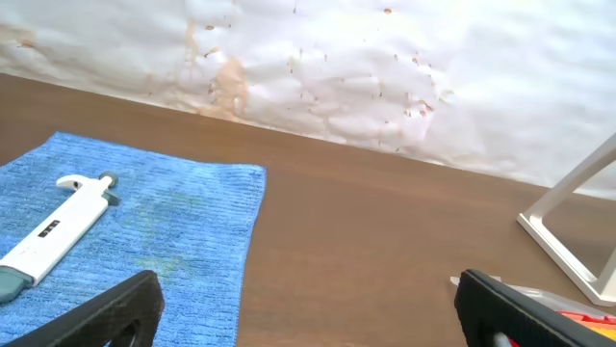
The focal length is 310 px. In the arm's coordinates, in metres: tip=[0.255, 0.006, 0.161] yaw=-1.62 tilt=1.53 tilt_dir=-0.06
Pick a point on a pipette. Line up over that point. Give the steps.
Pipette: at (53, 231)
Where the gripper would land: below the picture
Error right in the picture ≈ -0.199 m
Error up in the picture ≈ 0.132 m
Picture right, in the arm's axes = (cos(yaw), sin(yaw)) = (cos(-1.62), sin(-1.62)) = (-0.049, -0.999)
Picture up, in the arm's axes = (-sin(yaw), cos(yaw)) = (0.999, -0.049)
Move = error right × picture right + error up × picture up = -0.199 × (-0.049, -0.999) + 0.132 × (0.999, -0.049) = (0.142, 0.192) m
New position = tip + move = (0.255, 0.006) + (0.142, 0.192) = (0.397, 0.198) m
Length of the move = √(0.142² + 0.192²) = 0.239 m
Lined up before the move (within 0.02 m)? 0.239 ≥ 0.02, so no
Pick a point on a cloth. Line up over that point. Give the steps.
Cloth: at (183, 231)
Where the gripper would land: below the picture
Error right in the picture ≈ -0.103 m
Error up in the picture ≈ 0.185 m
Picture right, in the arm's axes = (cos(yaw), sin(yaw)) = (cos(-1.62), sin(-1.62)) = (-0.049, -0.999)
Picture up, in the arm's axes = (-sin(yaw), cos(yaw)) = (0.999, -0.049)
Move = error right × picture right + error up × picture up = -0.103 × (-0.049, -0.999) + 0.185 × (0.999, -0.049) = (0.190, 0.094) m
New position = tip + move = (0.255, 0.006) + (0.190, 0.094) = (0.445, 0.100) m
Length of the move = √(0.190² + 0.094²) = 0.212 m
Lined up before the move (within 0.02 m)? 0.212 ≥ 0.02, so no
